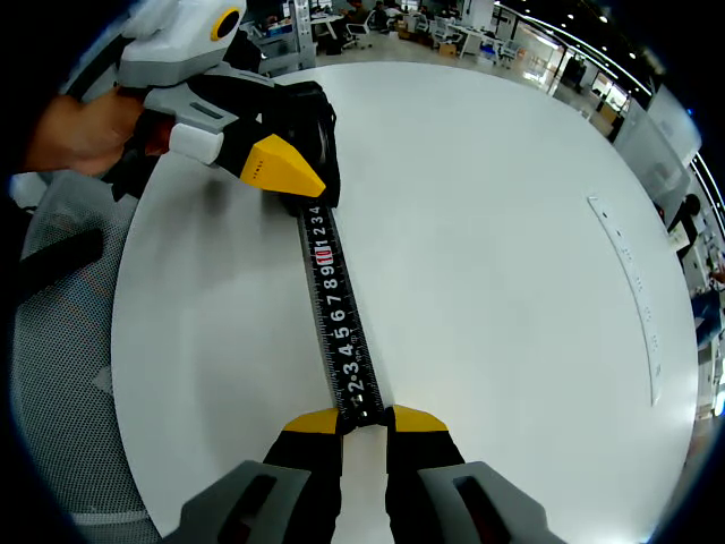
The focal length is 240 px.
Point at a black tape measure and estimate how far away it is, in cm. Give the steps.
Position in the image: (343, 346)
Edges: (315, 320), (356, 309)
Size in pixels = √((356 - 315)² + (320 - 309)²) = 42 px
True size ≈ 2.2 cm
Distance from the camera = focal length × true size / size in pixels = 240 × 2.2 / 42 = 12.6 cm
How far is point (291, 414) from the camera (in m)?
0.12
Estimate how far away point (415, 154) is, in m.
0.20
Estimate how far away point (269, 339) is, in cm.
14.1
